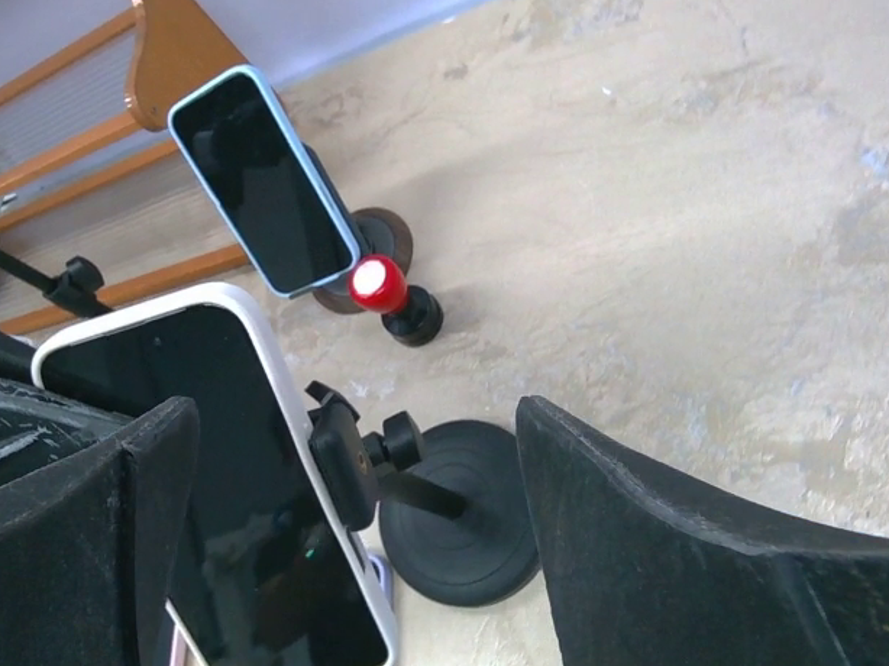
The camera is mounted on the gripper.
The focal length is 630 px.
Edge to edge, the red knob spans 4 cm.
Measured along its longest side, the phone located at <238, 142> is about 15 cm.
The phone located at <238, 142> sits 41 cm from the camera.
